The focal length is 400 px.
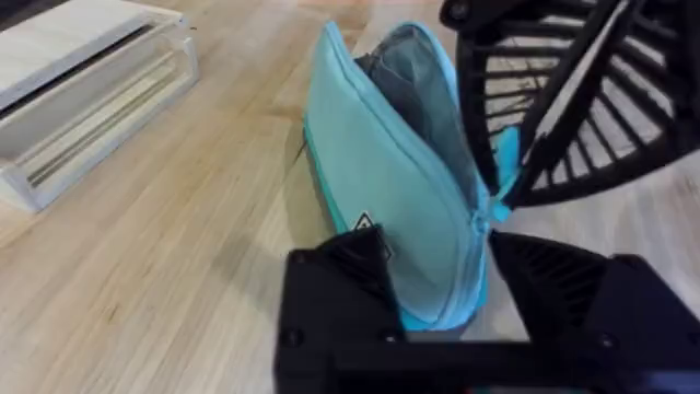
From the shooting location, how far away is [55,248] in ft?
0.815

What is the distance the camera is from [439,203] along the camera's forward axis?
0.200 m

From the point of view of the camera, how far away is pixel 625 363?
100 mm

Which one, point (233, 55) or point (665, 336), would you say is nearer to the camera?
point (665, 336)

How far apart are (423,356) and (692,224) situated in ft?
1.097

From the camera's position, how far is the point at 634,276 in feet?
0.433

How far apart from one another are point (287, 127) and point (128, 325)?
0.188 metres

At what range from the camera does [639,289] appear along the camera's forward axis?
0.412ft

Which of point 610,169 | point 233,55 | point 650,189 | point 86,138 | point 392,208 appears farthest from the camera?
point 233,55

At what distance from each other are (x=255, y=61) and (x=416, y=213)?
26.4 cm

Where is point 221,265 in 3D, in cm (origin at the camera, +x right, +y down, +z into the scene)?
(-8.0, 4.1, 25.3)

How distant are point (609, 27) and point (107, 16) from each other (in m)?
0.338

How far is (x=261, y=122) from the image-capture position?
0.337 metres

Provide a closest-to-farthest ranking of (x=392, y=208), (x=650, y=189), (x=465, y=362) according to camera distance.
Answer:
(x=465, y=362)
(x=392, y=208)
(x=650, y=189)

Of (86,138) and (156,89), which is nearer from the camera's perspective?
(86,138)

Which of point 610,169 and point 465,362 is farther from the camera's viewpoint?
point 610,169

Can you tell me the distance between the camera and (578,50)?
11.3 centimetres

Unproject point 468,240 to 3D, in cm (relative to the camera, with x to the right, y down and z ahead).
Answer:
(5.7, 1.8, 18.8)

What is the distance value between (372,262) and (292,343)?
43 mm

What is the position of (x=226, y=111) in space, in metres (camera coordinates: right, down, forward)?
(-0.103, -0.077, 0.341)

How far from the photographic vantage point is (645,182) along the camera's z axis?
339 millimetres

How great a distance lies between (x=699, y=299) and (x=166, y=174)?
38.6 cm

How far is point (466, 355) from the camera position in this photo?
0.328ft
